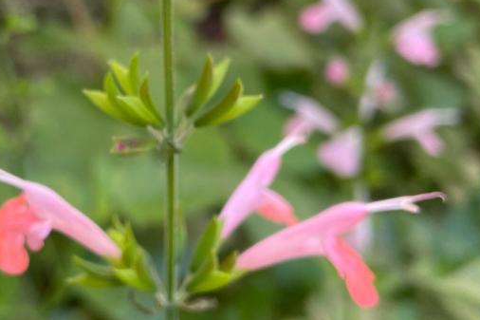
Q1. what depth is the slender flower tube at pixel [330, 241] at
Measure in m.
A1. The depth is 0.159 m.

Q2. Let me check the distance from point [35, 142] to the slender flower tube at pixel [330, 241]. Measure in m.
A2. They're about 0.168 m apart.

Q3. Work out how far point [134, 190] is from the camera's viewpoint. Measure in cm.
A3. 28.1 cm.

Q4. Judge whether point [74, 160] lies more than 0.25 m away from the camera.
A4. Yes.

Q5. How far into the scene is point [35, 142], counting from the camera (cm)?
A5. 31.8 cm or so.

